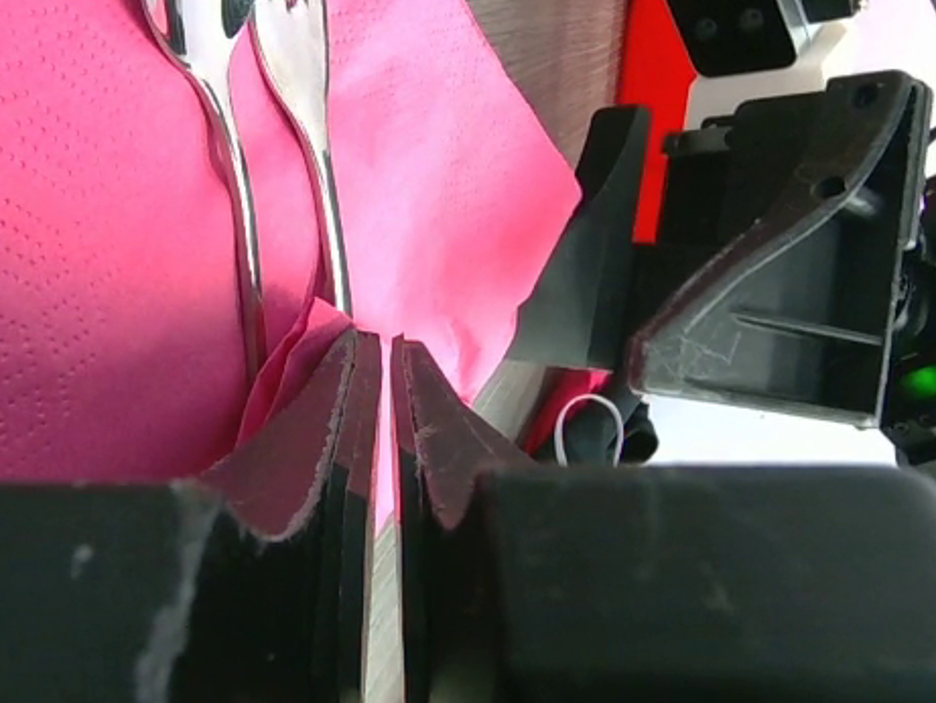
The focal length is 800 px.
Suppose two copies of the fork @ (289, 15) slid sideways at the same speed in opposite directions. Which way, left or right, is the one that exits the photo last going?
Right.
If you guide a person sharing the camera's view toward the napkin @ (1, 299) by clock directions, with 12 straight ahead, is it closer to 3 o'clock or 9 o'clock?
9 o'clock.
